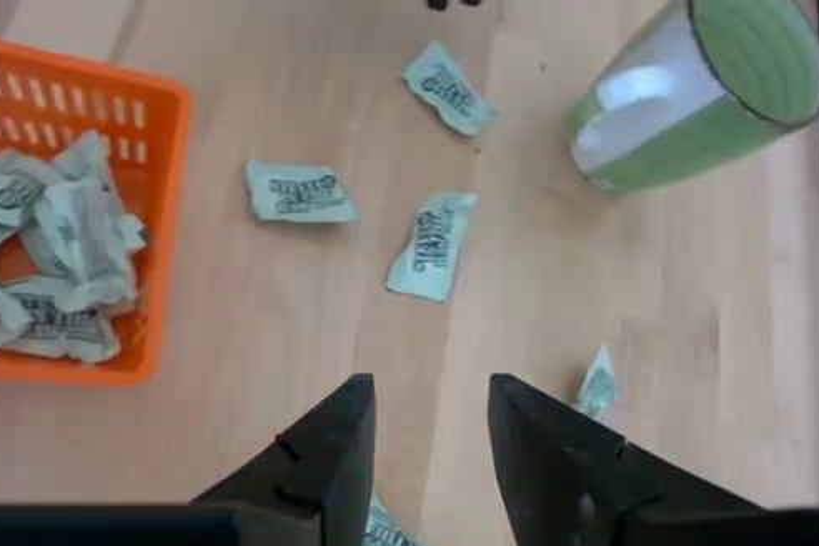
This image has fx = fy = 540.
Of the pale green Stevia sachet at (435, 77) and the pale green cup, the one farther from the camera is the pale green Stevia sachet.
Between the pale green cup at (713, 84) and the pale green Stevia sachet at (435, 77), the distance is 139 millimetres.
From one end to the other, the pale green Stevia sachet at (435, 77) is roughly 54 millimetres.
